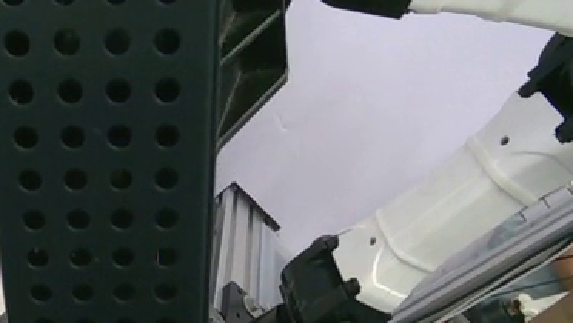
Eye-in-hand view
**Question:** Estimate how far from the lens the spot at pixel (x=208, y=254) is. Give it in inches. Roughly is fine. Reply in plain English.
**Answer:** The camera is separated from the spot at pixel (x=208, y=254) by 3 inches.

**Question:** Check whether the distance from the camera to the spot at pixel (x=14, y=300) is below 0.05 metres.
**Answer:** No

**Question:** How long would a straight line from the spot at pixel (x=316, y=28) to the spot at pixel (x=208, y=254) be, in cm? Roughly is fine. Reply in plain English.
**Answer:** The distance of the spot at pixel (x=316, y=28) from the spot at pixel (x=208, y=254) is about 73 centimetres.

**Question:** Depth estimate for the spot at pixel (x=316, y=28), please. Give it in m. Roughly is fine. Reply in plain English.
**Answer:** The spot at pixel (x=316, y=28) has a depth from the camera of 0.80 metres.

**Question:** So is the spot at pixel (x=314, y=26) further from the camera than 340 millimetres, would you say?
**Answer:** Yes

